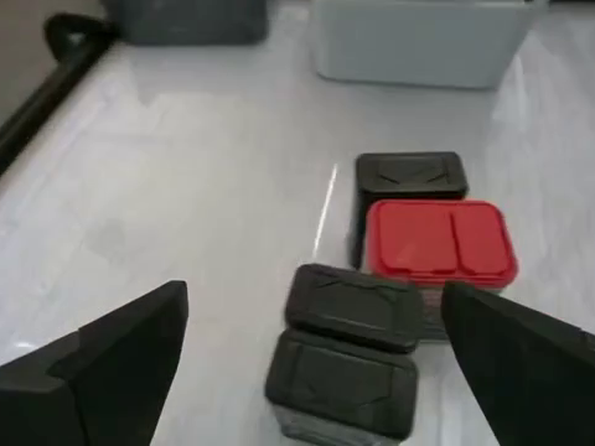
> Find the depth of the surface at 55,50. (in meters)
0.455
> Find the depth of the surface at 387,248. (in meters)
0.187
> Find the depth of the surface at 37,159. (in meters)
0.357
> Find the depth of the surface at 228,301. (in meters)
0.264
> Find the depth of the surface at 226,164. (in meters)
0.340
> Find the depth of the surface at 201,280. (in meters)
0.275
